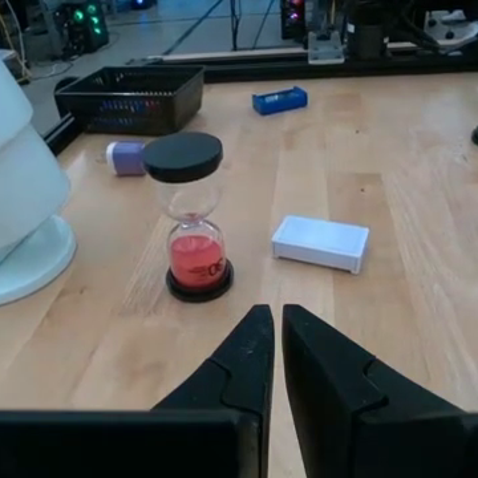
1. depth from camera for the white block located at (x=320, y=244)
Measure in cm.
28.9 cm
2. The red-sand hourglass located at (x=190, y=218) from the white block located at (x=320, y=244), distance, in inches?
3.6 in
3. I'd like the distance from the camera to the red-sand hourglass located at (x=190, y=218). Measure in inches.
10.0 in
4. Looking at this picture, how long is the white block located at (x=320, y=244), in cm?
6.3 cm
